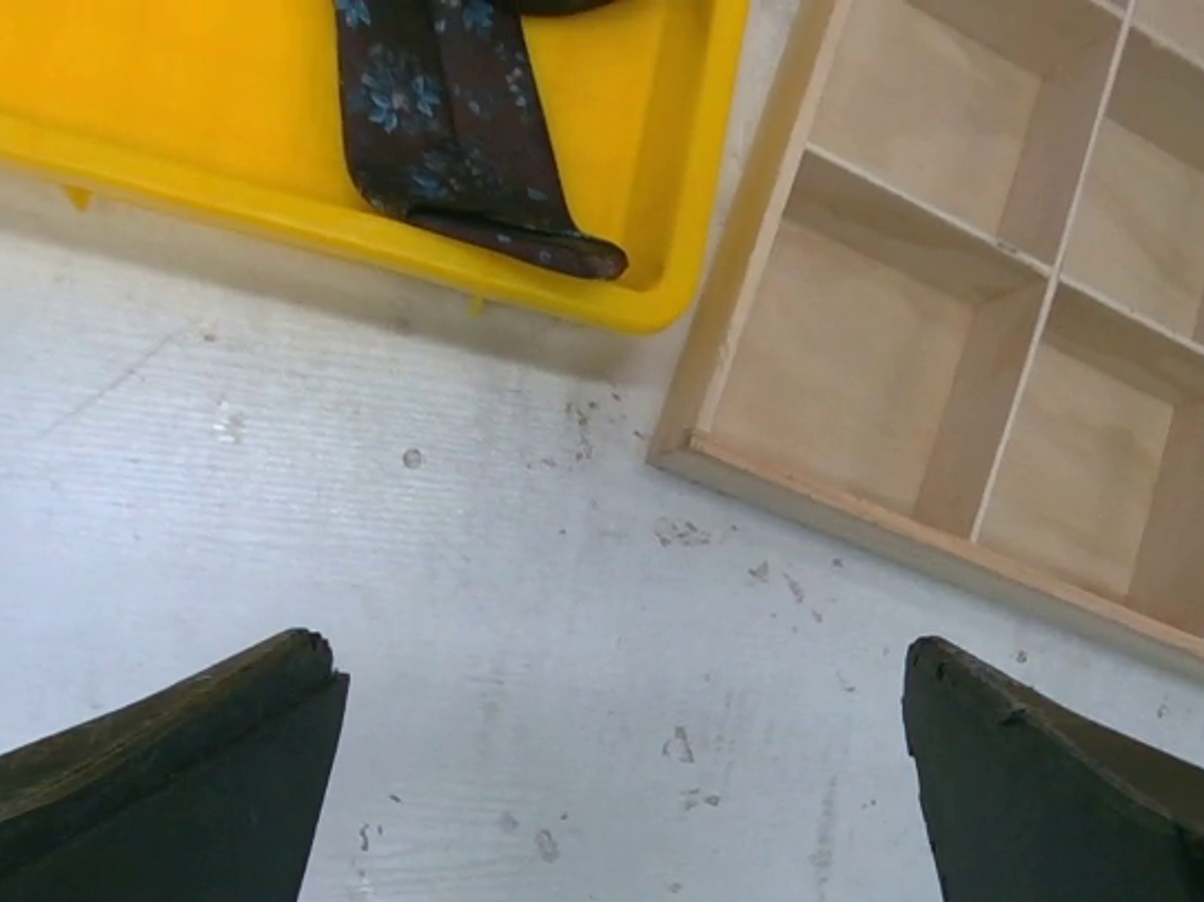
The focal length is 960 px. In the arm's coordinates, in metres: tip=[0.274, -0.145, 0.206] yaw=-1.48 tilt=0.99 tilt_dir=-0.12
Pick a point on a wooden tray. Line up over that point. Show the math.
Wooden tray: pixel (976, 386)
Spot straight below the gripper: (469, 628)
Error right in the picture ~ 0.192 m
Error up in the picture ~ 0.096 m
Picture right, in the arm's axes = (cos(yaw), sin(yaw)) = (cos(-1.48), sin(-1.48)) = (0.091, -0.996)
Picture up, in the arm's axes = (-sin(yaw), cos(yaw)) = (0.996, 0.091)
Move = error right * picture right + error up * picture up = 0.192 * (0.091, -0.996) + 0.096 * (0.996, 0.091) = (0.113, -0.182) m
Target = tip + move = (0.274, -0.145) + (0.113, -0.182) = (0.387, -0.327) m
Length of the move = sqrt(0.113**2 + (-0.182)**2) = 0.214 m
Lined up to begin with (within 0.02 m)? 0.214 >= 0.02, so no
